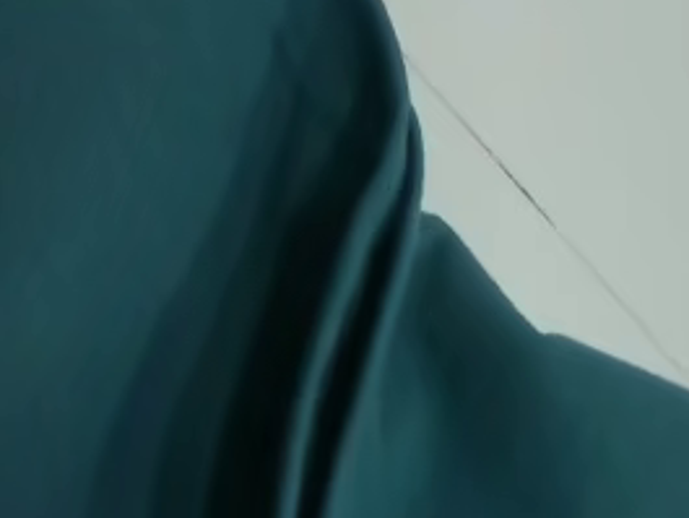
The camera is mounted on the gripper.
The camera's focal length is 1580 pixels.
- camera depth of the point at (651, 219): 534 millimetres
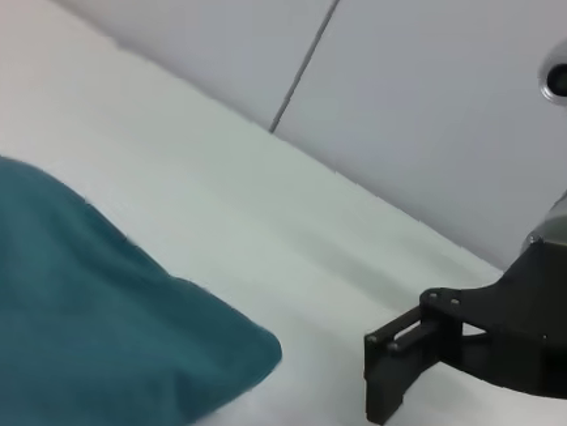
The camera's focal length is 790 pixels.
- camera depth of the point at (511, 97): 817 millimetres
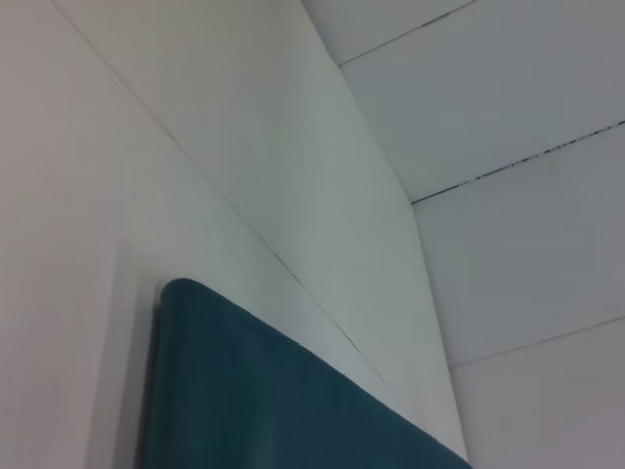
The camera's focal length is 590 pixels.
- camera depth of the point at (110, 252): 294 millimetres
